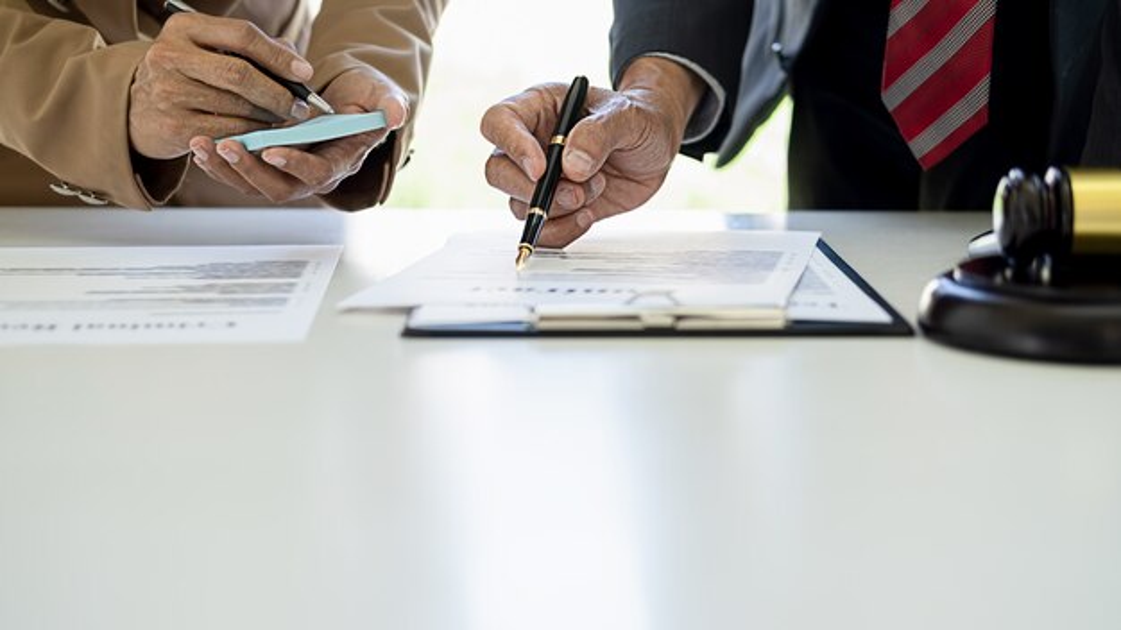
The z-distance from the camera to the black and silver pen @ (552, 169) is 115.1 cm.
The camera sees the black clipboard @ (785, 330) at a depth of 97.7 cm.
